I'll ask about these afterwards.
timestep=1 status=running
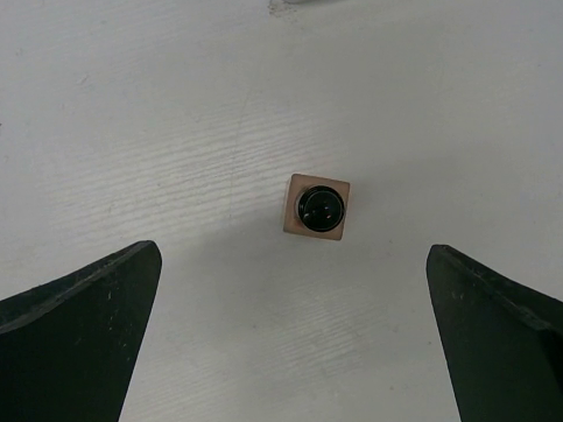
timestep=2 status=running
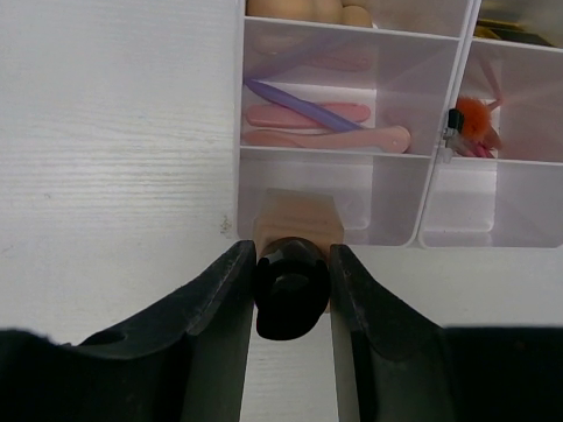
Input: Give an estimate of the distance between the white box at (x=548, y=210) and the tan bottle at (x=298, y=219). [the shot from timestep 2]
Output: 18.1 centimeters
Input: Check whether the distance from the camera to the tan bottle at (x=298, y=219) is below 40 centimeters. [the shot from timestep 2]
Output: yes
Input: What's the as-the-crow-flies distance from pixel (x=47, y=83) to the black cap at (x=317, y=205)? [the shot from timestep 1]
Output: 20.2 centimeters
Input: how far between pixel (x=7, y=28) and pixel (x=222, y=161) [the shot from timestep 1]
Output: 15.7 centimeters
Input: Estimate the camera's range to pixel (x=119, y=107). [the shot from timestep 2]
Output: 28.4 centimeters
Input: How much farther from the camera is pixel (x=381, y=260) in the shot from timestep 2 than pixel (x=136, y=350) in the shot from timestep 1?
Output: 17.3 centimeters
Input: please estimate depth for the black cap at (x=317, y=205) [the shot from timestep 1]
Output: 20.7 centimeters
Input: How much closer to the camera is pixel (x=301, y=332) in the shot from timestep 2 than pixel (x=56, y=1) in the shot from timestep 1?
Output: 16.2 centimeters
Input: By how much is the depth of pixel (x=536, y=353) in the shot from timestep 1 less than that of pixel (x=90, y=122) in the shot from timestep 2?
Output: 20.6 centimeters
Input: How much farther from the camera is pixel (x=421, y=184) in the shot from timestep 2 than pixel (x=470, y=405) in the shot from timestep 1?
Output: 11.4 centimeters
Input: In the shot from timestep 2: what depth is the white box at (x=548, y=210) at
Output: 25.9 centimeters
